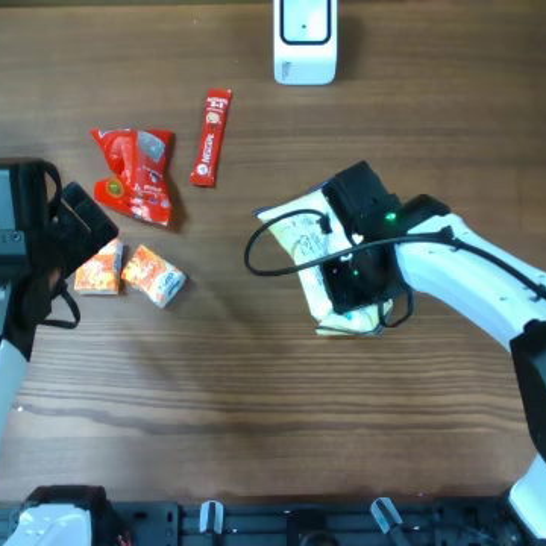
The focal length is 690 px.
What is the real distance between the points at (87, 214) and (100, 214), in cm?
1.3
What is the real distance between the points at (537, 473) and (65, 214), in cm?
48.5
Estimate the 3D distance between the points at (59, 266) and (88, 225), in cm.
7.6
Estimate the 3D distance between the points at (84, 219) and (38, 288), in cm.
17.2
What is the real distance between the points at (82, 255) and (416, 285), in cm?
31.6
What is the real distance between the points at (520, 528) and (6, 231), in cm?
55.8
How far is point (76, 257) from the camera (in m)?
0.664
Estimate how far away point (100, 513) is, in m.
0.701
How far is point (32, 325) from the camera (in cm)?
50.3
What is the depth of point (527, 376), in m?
0.467
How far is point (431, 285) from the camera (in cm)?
60.8
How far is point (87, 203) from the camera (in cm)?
67.3
